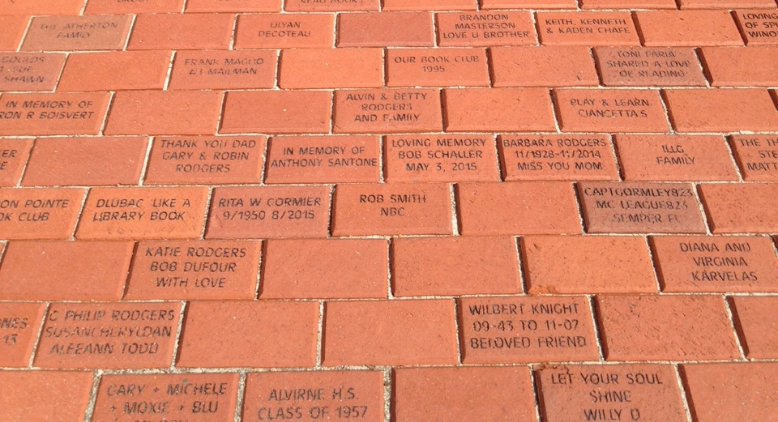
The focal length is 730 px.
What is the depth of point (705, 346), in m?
1.06
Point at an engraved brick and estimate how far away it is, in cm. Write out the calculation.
Position in the image: (108, 336)
Edge pixels: (38, 343), (177, 328)
Size in pixels = sqrt((177 - 38)**2 + (343 - 328)**2) = 140 px
Actual size ~ 20.5 cm
Depth = focal length * actual size / size in pixels = 730 * 20.5 / 140 = 106.9 cm
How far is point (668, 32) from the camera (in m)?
1.34
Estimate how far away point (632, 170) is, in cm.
118.8
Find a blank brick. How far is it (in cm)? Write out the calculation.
Position in the image: (666, 329)
Edge pixels: (600, 322), (734, 334)
Size in pixels = sqrt((734 - 600)**2 + (334 - 322)**2) = 135 px
Actual size ~ 19.7 cm
Depth = focal length * actual size / size in pixels = 730 * 19.7 / 135 = 106.5 cm
